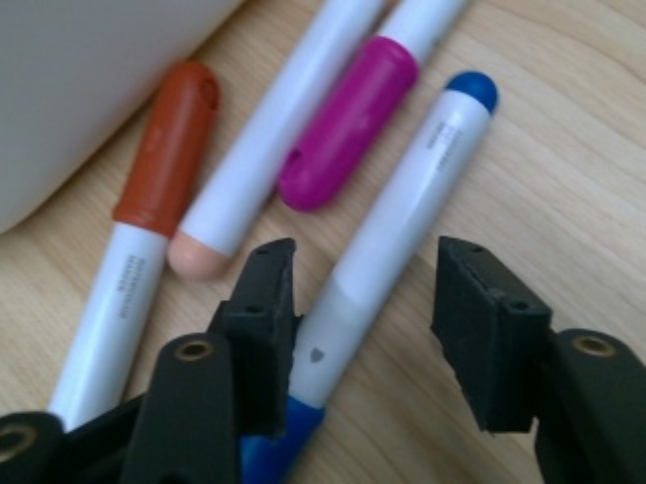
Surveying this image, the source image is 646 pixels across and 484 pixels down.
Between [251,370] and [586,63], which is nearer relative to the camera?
[251,370]

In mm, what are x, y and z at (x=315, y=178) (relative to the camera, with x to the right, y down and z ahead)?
(-2, -15, 106)

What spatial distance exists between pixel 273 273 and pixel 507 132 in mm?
77

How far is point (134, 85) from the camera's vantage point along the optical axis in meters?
0.110

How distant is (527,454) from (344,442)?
43 millimetres

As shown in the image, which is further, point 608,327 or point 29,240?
point 29,240

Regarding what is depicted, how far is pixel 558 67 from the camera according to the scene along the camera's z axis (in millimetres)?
117

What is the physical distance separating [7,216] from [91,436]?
0.252 feet

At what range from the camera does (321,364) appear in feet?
0.329

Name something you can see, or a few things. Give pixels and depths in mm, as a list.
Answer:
- magenta-capped marker (352, 122): 107 mm
- brown-red-capped marker (140, 243): 107 mm
- peach-tipped marker (265, 152): 109 mm

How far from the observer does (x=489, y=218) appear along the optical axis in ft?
0.366

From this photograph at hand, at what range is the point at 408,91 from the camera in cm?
11.1

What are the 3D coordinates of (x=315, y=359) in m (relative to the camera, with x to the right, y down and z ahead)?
(-0.002, 0.027, 0.100)

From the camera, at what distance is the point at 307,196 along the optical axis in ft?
0.349

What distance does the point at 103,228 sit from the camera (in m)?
0.123

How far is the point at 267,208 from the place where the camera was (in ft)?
0.388

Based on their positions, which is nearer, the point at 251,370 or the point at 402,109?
the point at 251,370

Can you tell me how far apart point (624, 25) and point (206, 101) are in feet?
0.376
